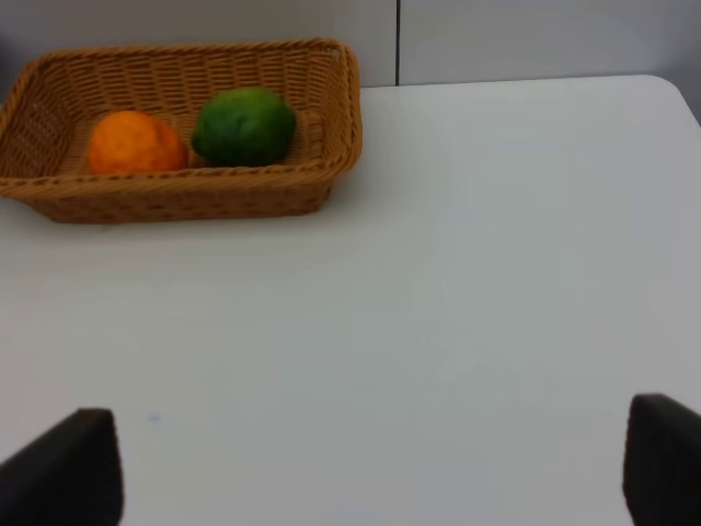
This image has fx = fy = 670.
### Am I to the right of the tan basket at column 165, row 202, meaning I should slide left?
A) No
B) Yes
B) Yes

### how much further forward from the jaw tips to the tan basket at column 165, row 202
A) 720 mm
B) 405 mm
B) 405 mm

